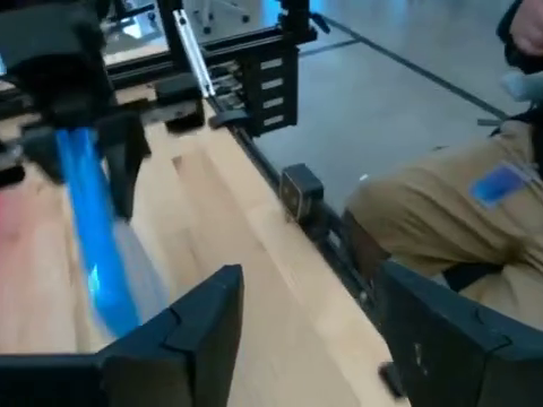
Distance from the fingertips to the blue case at [93, 226]: 164mm.
